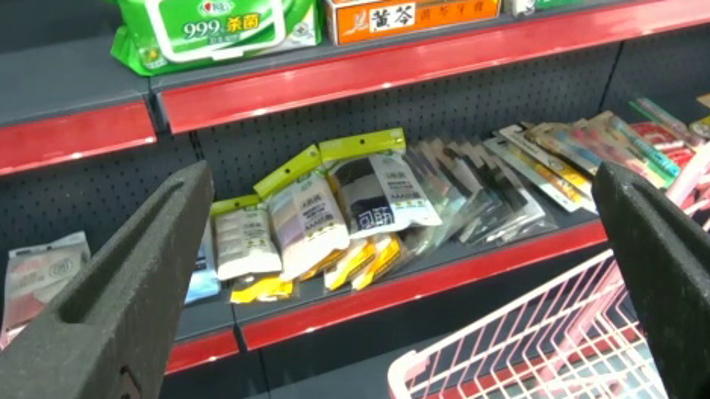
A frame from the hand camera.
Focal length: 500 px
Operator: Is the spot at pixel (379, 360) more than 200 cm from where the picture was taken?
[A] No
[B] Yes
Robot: [A]
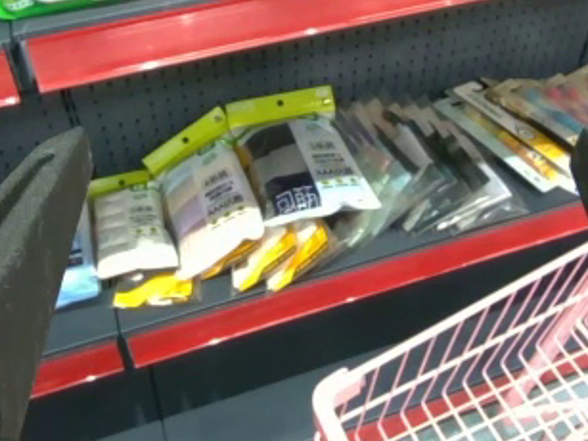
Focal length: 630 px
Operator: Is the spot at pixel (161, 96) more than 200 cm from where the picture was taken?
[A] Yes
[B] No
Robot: [B]
